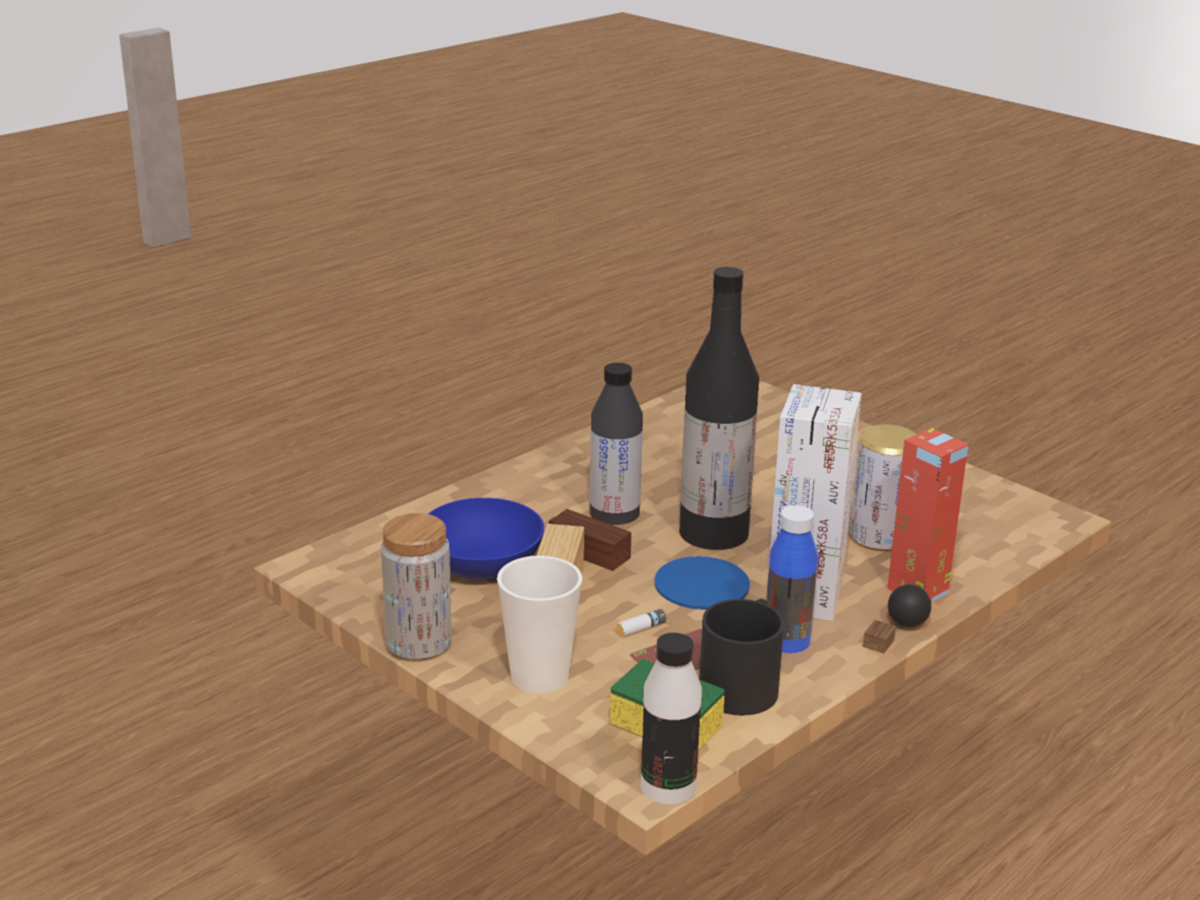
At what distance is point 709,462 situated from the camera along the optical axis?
1.675 metres

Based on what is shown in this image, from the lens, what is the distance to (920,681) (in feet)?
9.180

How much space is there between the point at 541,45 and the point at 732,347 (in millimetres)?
5578

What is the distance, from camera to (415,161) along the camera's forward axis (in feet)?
17.827

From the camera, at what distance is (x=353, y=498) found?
334.6 centimetres

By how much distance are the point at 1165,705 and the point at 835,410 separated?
1.501 m

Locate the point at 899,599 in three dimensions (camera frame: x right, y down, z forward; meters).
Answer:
(0.292, 0.146, 1.574)

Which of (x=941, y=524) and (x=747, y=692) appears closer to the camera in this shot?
(x=747, y=692)

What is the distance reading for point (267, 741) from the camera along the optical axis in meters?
2.618

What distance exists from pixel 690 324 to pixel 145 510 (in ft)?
5.083

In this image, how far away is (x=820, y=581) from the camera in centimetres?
158.4

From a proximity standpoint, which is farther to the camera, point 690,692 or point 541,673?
point 541,673

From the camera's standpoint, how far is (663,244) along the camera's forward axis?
15.575ft

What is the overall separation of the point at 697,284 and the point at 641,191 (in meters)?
0.825

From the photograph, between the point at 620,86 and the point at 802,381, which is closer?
the point at 802,381

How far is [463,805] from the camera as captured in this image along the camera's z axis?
97.84 inches

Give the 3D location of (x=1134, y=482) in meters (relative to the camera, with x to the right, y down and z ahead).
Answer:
(1.148, 0.070, 3.467)
